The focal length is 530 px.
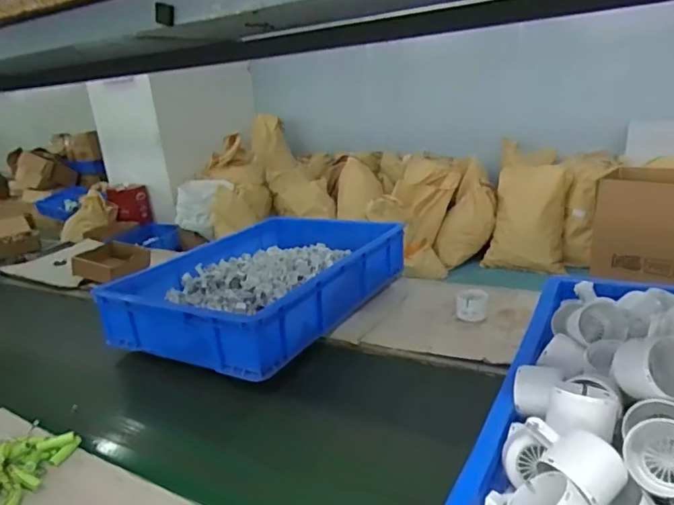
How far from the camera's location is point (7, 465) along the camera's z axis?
73.9cm

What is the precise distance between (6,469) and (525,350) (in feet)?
2.355

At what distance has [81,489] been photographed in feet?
2.297

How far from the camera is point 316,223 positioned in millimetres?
1362

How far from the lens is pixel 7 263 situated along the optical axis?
162.2 centimetres

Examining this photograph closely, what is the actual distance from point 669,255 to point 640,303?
7.033ft

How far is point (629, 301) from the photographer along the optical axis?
27.71 inches

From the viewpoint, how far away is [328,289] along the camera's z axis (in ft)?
3.374

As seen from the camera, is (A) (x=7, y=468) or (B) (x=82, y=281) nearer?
(A) (x=7, y=468)

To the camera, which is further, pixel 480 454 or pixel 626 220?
pixel 626 220

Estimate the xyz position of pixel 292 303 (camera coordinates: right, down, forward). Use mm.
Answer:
(-77, 90, 935)

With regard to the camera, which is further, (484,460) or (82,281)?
(82,281)

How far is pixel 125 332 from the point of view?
3.290ft

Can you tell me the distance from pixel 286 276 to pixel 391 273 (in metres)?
0.273

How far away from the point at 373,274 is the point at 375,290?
1.49 inches

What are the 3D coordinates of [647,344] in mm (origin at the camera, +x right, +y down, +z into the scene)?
(287, 86, 494)

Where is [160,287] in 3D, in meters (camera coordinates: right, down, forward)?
(-0.378, 0.074, 1.144)

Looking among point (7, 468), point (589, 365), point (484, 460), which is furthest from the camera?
point (7, 468)

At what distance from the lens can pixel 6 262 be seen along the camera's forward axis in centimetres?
161.7

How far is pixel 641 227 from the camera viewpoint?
8.306ft

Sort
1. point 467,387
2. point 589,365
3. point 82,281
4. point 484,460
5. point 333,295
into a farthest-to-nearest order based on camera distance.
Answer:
1. point 82,281
2. point 333,295
3. point 467,387
4. point 589,365
5. point 484,460

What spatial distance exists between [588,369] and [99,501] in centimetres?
62.1

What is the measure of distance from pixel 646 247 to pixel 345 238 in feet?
6.115
